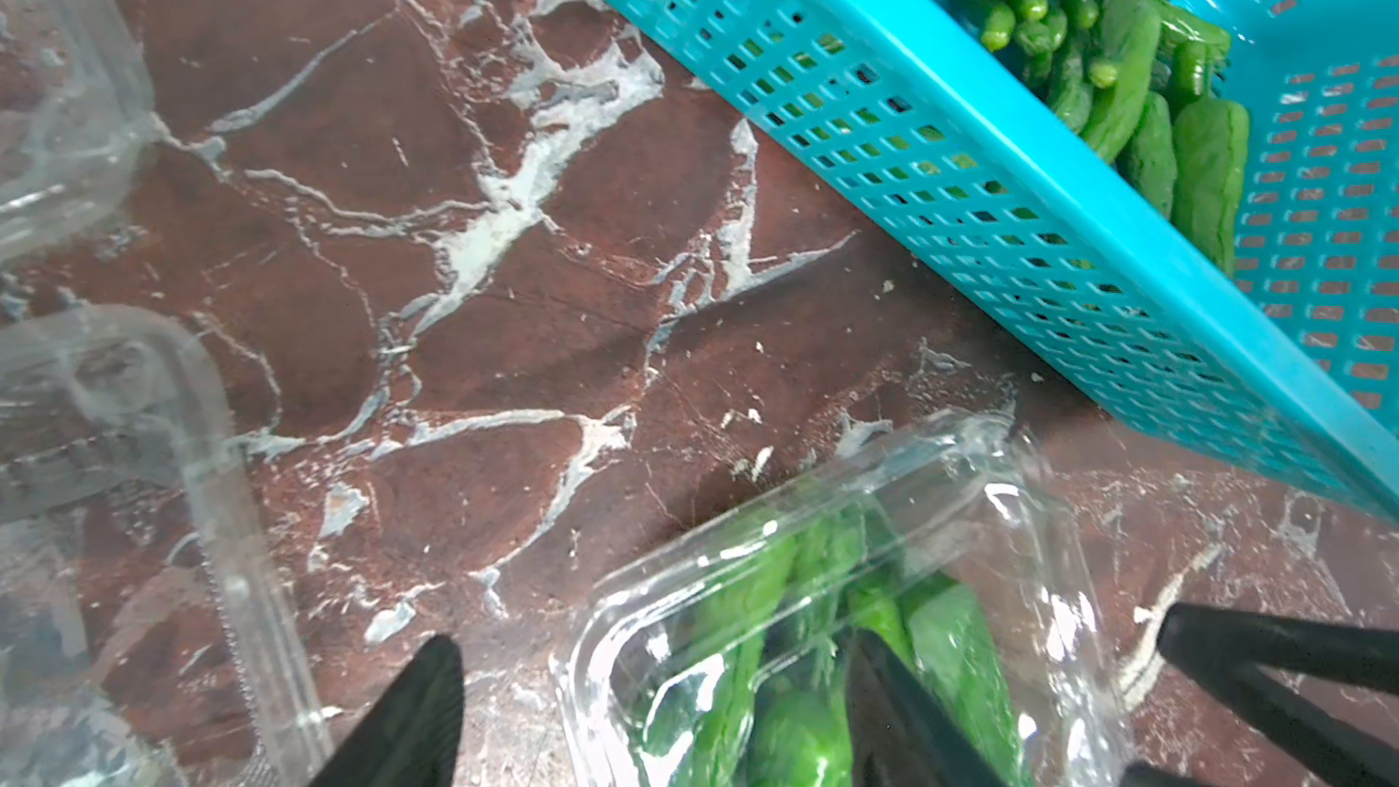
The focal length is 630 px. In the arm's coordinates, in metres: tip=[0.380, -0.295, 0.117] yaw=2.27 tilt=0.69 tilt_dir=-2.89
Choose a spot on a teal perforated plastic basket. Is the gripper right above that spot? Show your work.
Teal perforated plastic basket: at (904, 59)
Going straight down, the gripper lands at: (539, 528)
Error right in the picture ~ 0.052 m
Error up in the picture ~ 0.097 m
Picture right, in the arm's axes = (cos(yaw), sin(yaw)) = (cos(2.27), sin(2.27)) = (-0.644, 0.765)
Picture up, in the arm's axes = (-sin(yaw), cos(yaw)) = (-0.765, -0.644)
Move = error right * picture right + error up * picture up = 0.052 * (-0.644, 0.765) + 0.097 * (-0.765, -0.644) = (-0.108, -0.023) m
Goal = tip + move = (0.380, -0.295) + (-0.108, -0.023) = (0.272, -0.318) m
Length of the move = sqrt((-0.108)**2 + (-0.023)**2) = 0.110 m
Lined up (within 0.02 m)? 0.110 >= 0.02, so no
